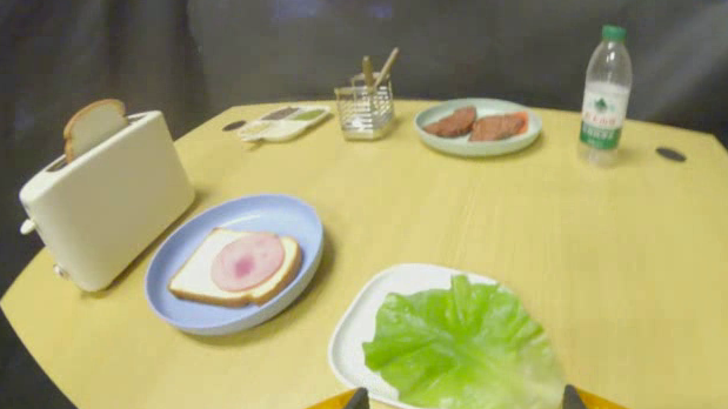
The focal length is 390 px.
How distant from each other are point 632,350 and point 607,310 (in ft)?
0.17

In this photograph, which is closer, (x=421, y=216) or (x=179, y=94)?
(x=421, y=216)

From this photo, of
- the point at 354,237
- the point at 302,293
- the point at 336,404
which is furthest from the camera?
the point at 354,237

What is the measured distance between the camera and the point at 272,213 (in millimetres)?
472

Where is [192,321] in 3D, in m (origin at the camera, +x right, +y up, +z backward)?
(-0.179, -0.122, -0.343)

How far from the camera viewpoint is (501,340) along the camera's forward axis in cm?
25.1

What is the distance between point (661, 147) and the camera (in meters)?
0.52

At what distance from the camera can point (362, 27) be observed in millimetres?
886

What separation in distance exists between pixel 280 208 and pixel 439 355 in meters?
0.29

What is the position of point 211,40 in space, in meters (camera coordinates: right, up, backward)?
(-0.492, 0.555, -0.990)

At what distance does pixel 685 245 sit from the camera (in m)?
0.31

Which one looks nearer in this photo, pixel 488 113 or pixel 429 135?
pixel 429 135

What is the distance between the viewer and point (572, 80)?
0.75 meters

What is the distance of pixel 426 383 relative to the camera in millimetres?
241

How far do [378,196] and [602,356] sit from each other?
34.8cm

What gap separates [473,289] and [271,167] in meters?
0.46

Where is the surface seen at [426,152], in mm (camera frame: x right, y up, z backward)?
(95, 95, -599)

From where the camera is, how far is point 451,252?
0.38 meters

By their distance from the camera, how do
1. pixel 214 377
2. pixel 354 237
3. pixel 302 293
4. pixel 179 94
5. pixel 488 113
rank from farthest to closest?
pixel 179 94 > pixel 488 113 > pixel 354 237 > pixel 302 293 > pixel 214 377

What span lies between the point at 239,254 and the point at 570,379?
0.35 metres

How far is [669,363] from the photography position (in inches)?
8.15

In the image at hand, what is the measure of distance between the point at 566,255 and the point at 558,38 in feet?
2.13
